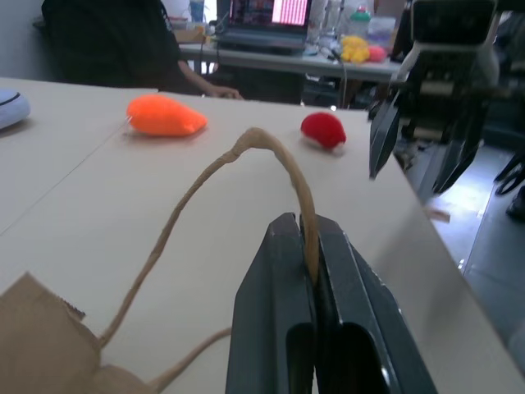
Operator: How much is the width of the red plush toy @ <324, 130>?
A: 98 millimetres
B: 140 millimetres
C: 68 millimetres
D: 200 millimetres
Robot: C
Operator: How much distance separates the camera from the red plush toy @ <324, 130>?
A: 477 millimetres
B: 1023 millimetres
Robot: A
